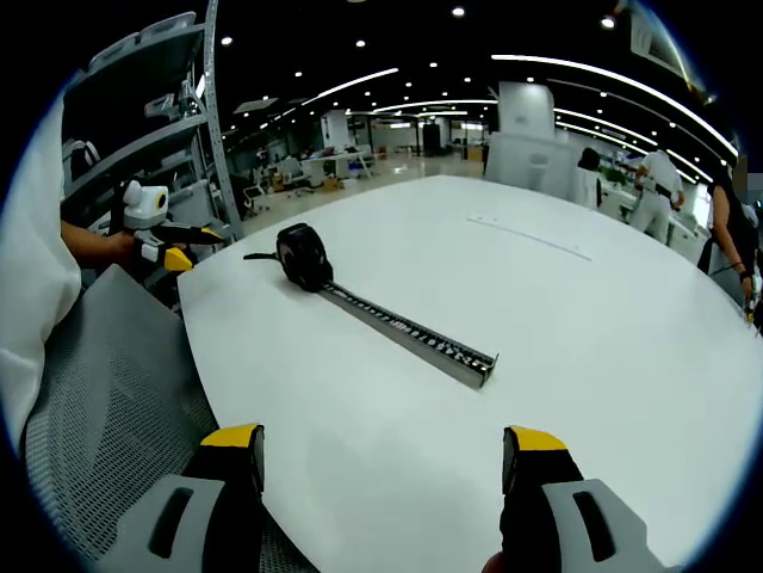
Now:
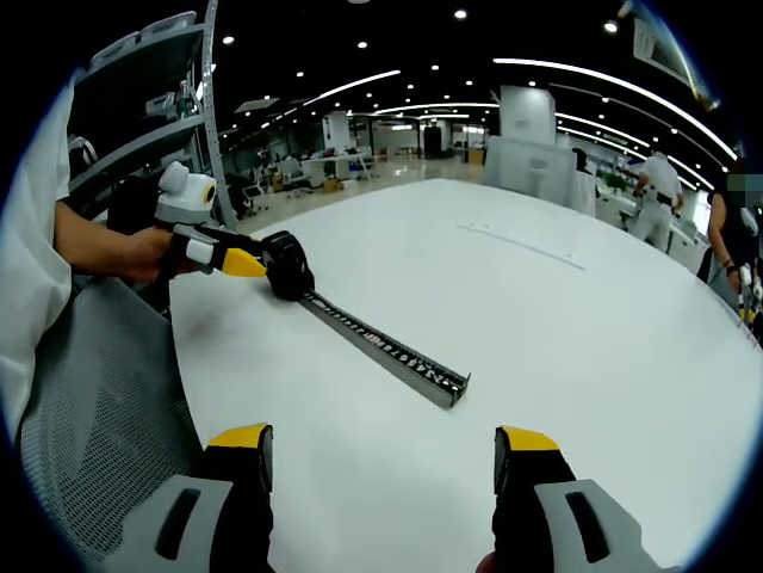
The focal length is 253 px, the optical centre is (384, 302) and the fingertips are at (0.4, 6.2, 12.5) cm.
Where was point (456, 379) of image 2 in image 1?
[485, 360]
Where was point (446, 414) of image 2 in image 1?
[475, 394]
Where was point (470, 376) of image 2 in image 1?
[498, 357]
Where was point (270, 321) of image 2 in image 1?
[290, 311]
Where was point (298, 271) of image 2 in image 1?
[317, 263]
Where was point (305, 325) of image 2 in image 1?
[327, 314]
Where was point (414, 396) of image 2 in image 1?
[442, 378]
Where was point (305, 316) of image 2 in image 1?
[326, 306]
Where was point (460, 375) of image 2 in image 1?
[488, 356]
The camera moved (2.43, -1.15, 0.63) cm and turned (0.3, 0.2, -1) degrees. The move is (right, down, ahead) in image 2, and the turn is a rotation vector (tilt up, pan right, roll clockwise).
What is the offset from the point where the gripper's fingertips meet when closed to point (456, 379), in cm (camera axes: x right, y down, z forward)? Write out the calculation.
Match in image 1: (485, 360)
Lens distortion: too large to triangulate
Depth by eye ≈ 19.8 cm
Right of the camera ≈ 6.0 cm
Down from the camera ≈ 6.4 cm
From the fingertips = (right, down, depth) − fingertips = (6.0, 6.4, 19.8) − (0.4, 6.2, 12.5) = (5.6, 0.2, 7.3) cm
Between the fingers? no
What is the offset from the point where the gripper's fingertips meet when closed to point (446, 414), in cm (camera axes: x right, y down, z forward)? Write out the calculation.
Match in image 1: (475, 394)
Lens distortion: too large to triangulate
Depth by eye ≈ 18.3 cm
Right of the camera ≈ 4.9 cm
Down from the camera ≈ 8.9 cm
From the fingertips = (right, down, depth) − fingertips = (4.9, 8.9, 18.3) − (0.4, 6.2, 12.5) = (4.5, 2.7, 5.8) cm
Between the fingers? no
